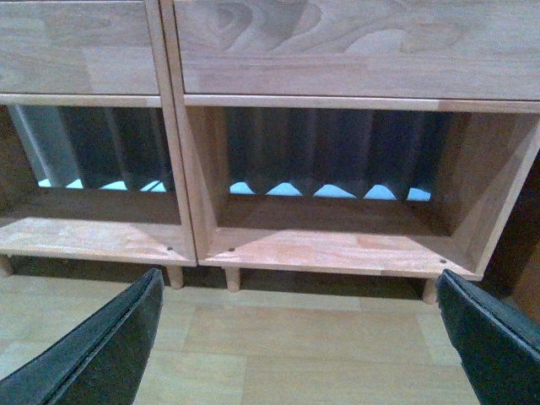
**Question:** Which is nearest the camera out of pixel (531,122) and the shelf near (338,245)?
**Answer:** Pixel (531,122)

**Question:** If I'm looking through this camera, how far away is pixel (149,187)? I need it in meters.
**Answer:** 0.964 meters

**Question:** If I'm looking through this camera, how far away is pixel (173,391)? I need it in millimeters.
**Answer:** 617 millimeters

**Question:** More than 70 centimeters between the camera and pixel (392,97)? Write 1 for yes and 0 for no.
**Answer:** 0

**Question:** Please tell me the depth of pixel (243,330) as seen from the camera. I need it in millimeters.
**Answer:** 732 millimeters

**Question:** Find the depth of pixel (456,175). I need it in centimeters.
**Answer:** 76.5 centimeters

